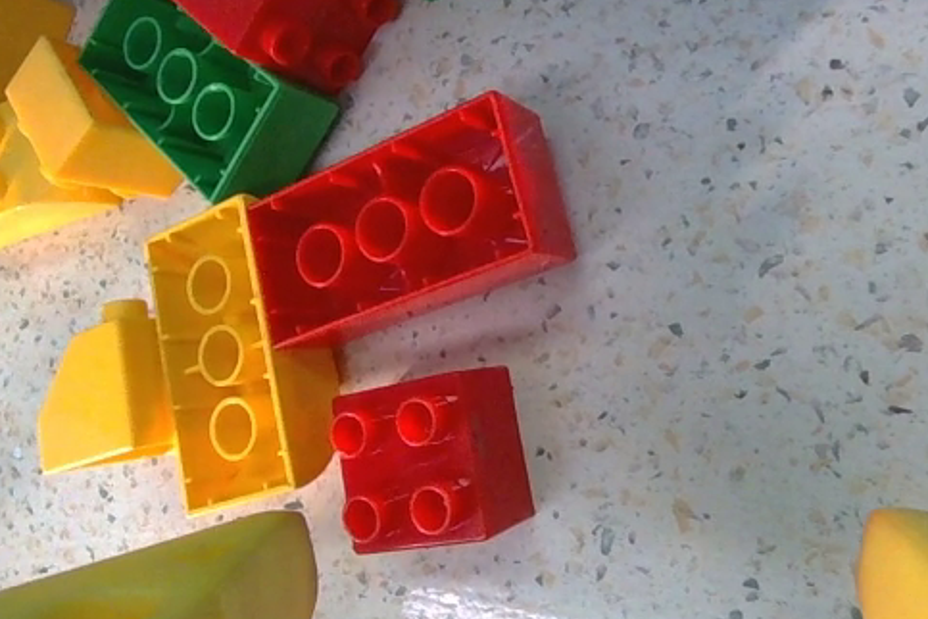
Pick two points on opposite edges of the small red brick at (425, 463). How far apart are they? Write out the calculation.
Real span ≈ 3.6 cm
Edge pixels: (342, 477), (522, 447)
Apparent span = sqrt((522 - 342)^2 + (477 - 447)^2) = 182 px
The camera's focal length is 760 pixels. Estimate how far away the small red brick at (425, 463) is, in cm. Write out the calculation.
Distance from the camera = focal length * real span / apparent span = 760 * 3.6 / 182 = 15.0 cm
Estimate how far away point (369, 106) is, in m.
0.178
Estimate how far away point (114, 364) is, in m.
0.161
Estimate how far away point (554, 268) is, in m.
0.155
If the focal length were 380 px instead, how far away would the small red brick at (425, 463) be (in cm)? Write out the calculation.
Distance from the camera = focal length * real span / apparent span = 380 * 3.6 / 182 = 7.5 cm
